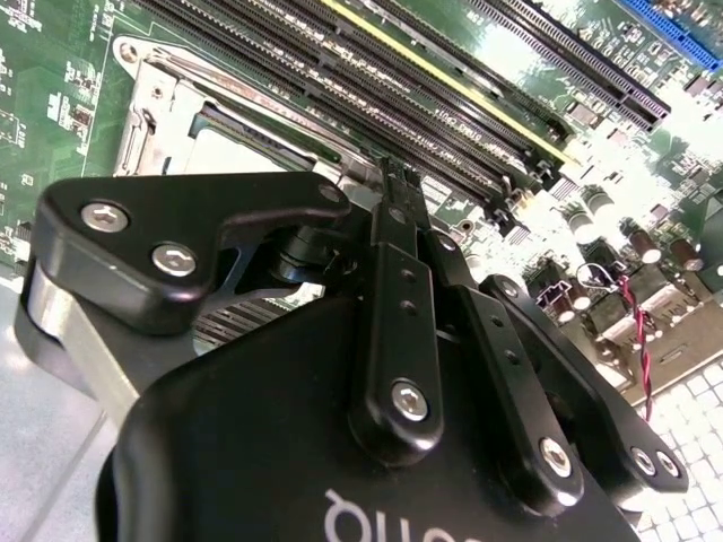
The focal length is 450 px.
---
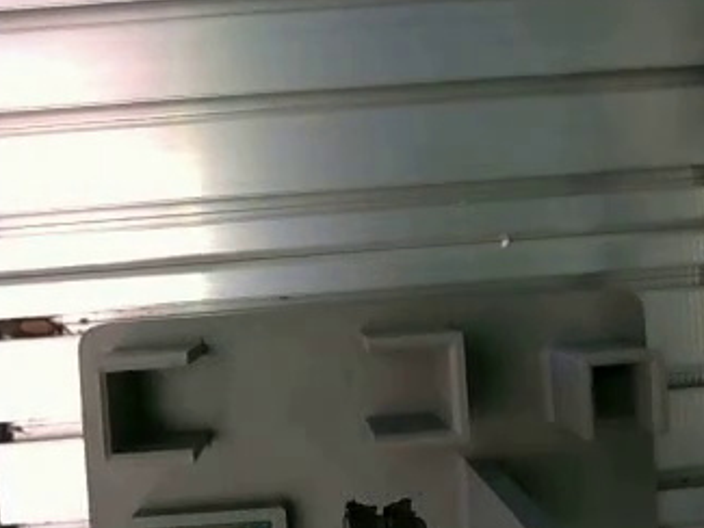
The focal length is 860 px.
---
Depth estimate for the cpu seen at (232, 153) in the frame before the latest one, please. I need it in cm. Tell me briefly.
15.0 cm.
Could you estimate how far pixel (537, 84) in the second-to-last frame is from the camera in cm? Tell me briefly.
I'd say 13.6 cm.
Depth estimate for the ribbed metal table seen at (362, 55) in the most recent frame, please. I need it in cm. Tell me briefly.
Roughly 33.4 cm.
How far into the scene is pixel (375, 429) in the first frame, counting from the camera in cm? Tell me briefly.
It's 6.4 cm away.
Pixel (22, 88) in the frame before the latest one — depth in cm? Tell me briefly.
Close to 15.0 cm.
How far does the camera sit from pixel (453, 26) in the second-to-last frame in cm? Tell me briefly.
Around 12.8 cm.
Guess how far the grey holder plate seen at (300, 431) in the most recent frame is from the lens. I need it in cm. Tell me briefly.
Around 32.7 cm.
